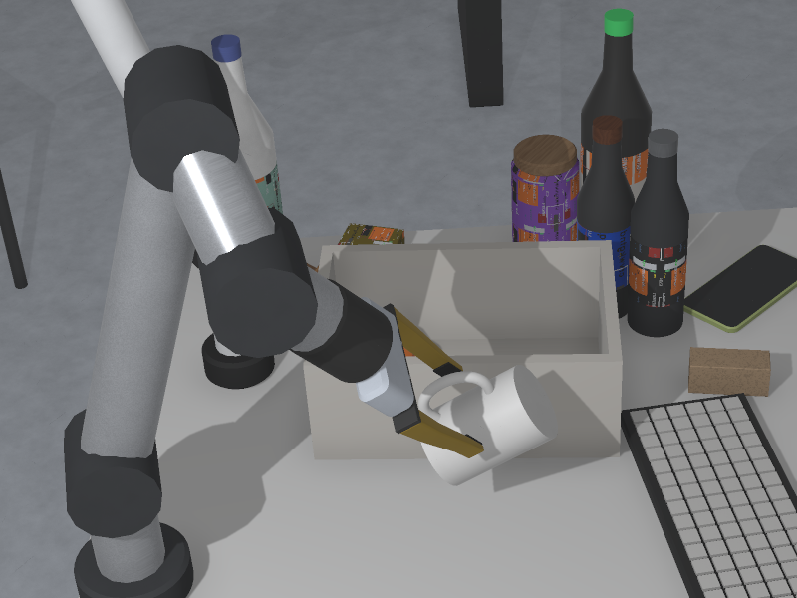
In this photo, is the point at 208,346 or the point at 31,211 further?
the point at 31,211

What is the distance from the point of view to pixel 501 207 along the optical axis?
3662 millimetres

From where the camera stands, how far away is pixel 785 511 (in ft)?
4.847

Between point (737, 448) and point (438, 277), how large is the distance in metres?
0.356

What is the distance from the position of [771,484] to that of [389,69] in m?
2.851

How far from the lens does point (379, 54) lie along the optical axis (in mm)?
4295

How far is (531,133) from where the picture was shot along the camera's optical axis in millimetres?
3921

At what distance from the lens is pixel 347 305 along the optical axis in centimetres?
124.7

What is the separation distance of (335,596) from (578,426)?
0.956 feet

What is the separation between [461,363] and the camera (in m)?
1.515

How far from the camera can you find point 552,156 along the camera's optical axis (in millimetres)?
1768

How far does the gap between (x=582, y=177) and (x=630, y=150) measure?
0.073 metres

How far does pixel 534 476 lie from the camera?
1.559 meters

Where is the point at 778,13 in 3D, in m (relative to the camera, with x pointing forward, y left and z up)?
(4.352, -1.026, 0.770)

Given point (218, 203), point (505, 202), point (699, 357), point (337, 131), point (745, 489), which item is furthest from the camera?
point (337, 131)

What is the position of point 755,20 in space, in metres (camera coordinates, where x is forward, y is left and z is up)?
(4.327, -0.958, 0.747)

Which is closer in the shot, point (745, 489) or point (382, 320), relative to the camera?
point (382, 320)
